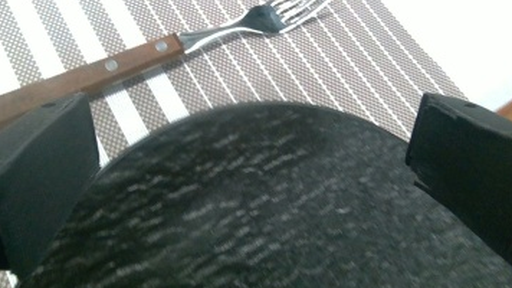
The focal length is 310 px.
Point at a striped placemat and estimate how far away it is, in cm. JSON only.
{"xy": [30, 23], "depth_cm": 16.8}
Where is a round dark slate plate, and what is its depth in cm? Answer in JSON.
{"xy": [259, 208], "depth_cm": 13.8}
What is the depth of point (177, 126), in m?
0.135
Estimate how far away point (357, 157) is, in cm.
14.6
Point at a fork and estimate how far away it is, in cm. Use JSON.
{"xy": [273, 18], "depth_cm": 18.7}
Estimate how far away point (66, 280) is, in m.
0.113
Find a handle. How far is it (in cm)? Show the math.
Position in the image: (89, 78)
Opposite edges: (78, 68), (87, 92)
Apparent span = √((87 - 78)² + (92 - 68)²) = 26 px
True span ≈ 1.3 cm
Depth = focal length × true span / apparent span = 310 × 1.3 / 26 = 15.5 cm
